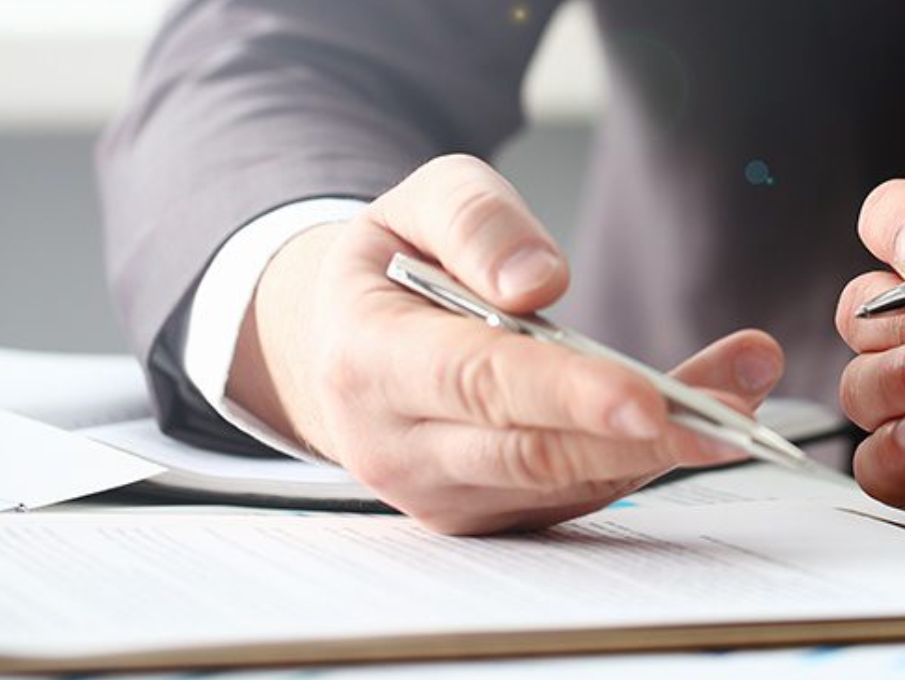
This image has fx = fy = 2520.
How far away does the white shirt cuff seen at (237, 299) sit from the point where this was shot?
1. 422 millimetres
2. 811 millimetres
2
How far off is the silver pen seen at (580, 343) from whoever took this picture?
1. 312 millimetres
2. 654 millimetres
3. 2886 millimetres
4. 1374 millimetres
2
